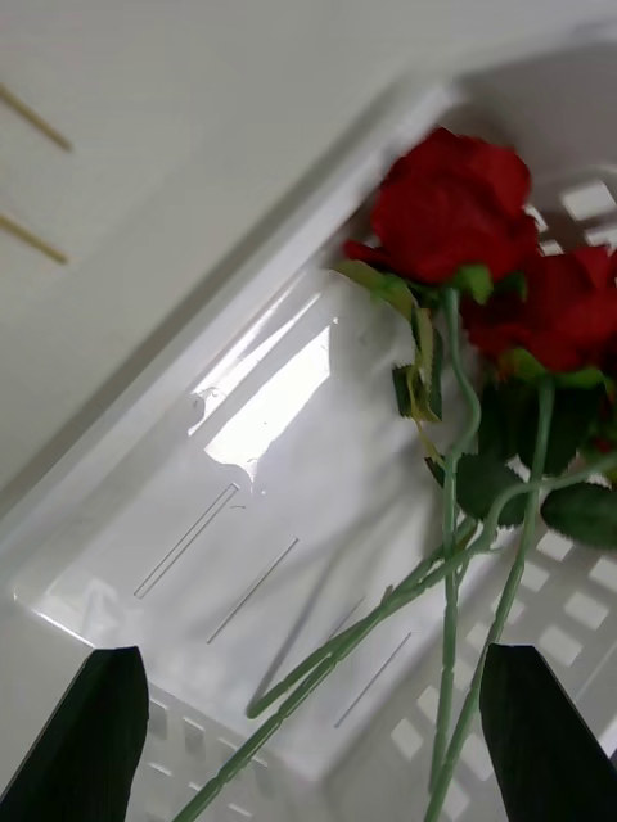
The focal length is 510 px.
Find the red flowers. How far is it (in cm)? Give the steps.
Pixel: (456, 213)
Edges: (372, 211), (526, 199)
Apparent size = √((526 - 372)² + (211 - 199)²) = 154 px
True size ≈ 6.7 cm
Depth = focal length × true size / apparent size = 510 × 6.7 / 154 = 22.2 cm
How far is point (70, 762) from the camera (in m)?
0.080
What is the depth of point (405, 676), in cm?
31.5
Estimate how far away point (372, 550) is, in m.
0.296
